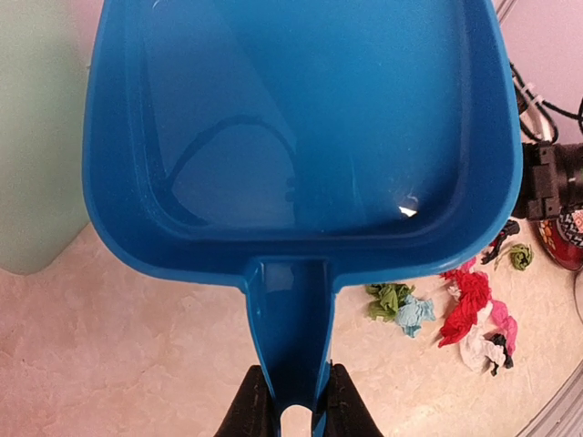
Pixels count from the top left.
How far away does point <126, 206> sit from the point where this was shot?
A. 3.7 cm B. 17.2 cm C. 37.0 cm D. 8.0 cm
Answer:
D. 8.0 cm
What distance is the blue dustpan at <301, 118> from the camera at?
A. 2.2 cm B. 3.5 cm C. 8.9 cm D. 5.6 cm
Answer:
C. 8.9 cm
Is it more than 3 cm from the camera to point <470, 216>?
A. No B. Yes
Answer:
B. Yes
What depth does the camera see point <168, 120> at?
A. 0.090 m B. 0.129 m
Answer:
A. 0.090 m
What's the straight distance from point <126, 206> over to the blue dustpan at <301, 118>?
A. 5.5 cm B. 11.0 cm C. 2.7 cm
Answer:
A. 5.5 cm
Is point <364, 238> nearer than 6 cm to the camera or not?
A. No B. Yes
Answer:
A. No
